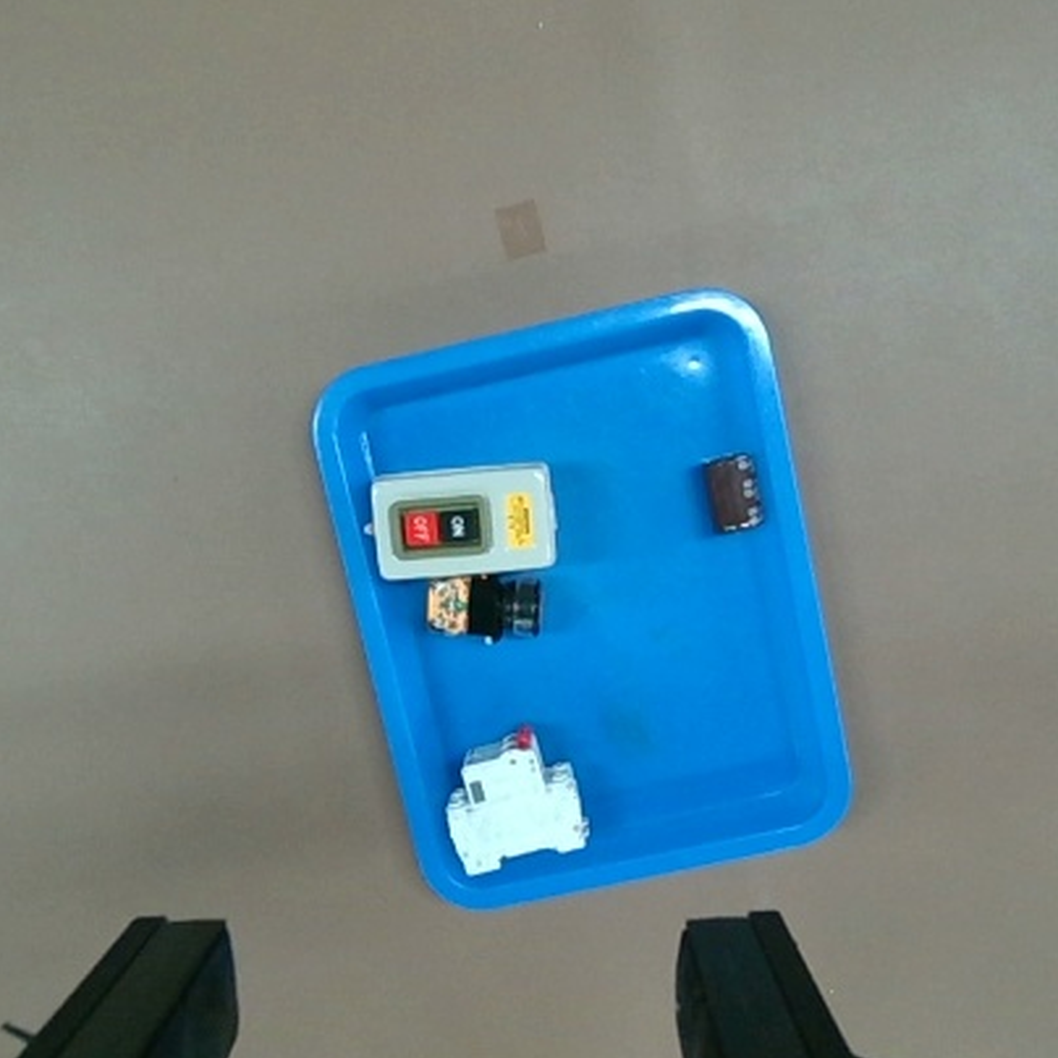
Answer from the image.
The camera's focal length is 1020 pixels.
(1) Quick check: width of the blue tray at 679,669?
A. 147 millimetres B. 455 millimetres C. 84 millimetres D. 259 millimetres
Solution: D.
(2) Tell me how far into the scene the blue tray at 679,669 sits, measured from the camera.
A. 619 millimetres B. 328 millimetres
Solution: A.
